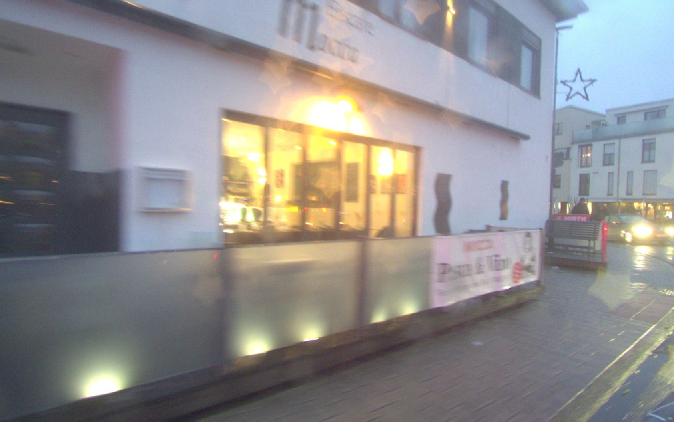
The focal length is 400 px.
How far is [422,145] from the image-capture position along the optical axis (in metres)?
8.05

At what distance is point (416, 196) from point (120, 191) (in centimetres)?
538

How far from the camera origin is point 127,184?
4.39m

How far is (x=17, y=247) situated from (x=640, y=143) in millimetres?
50984

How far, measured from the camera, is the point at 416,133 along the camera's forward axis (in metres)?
7.80

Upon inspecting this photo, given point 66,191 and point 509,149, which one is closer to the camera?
point 66,191

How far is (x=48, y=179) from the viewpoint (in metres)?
4.88

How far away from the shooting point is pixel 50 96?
4.81 m

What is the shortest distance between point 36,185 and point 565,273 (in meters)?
9.81

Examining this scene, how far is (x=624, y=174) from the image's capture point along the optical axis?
42094mm

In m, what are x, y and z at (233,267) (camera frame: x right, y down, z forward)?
(-1.32, 0.70, 5.13)

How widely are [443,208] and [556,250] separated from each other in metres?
5.03

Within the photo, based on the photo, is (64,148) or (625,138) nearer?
(64,148)

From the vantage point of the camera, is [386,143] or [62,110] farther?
[386,143]

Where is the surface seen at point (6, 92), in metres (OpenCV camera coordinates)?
(-3.70, -1.28, 4.52)

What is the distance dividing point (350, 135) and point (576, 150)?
4900cm

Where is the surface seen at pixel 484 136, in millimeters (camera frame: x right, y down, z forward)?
(3562, -1739, 9578)

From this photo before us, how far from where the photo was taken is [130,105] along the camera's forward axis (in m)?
4.41

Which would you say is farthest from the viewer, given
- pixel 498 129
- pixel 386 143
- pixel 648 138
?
pixel 648 138

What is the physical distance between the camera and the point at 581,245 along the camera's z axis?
1152cm

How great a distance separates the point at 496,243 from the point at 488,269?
15.1 inches

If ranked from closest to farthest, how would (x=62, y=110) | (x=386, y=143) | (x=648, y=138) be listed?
(x=62, y=110) → (x=386, y=143) → (x=648, y=138)

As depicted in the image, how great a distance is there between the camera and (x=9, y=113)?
458 cm
